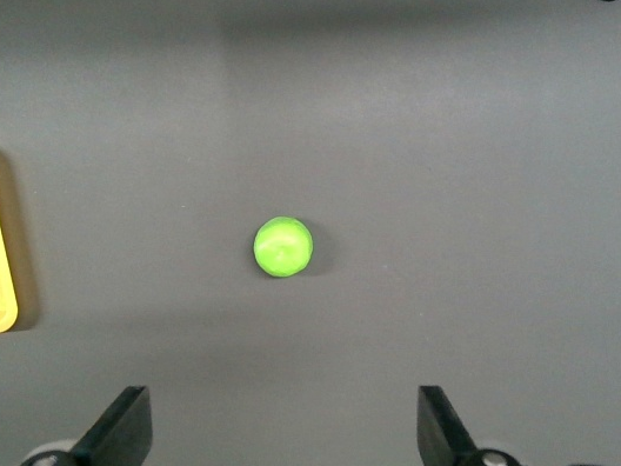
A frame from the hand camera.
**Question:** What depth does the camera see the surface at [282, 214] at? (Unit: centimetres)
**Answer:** approximately 63.2 centimetres

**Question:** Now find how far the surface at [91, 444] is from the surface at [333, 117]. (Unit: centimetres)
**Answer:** approximately 54.7 centimetres

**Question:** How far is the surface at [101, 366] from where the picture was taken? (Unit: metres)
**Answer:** approximately 0.666 metres

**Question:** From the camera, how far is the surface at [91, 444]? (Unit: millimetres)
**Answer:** approximately 114 millimetres

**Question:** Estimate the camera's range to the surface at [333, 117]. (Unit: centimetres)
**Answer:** approximately 61.2 centimetres

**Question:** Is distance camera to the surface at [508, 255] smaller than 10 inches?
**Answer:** no

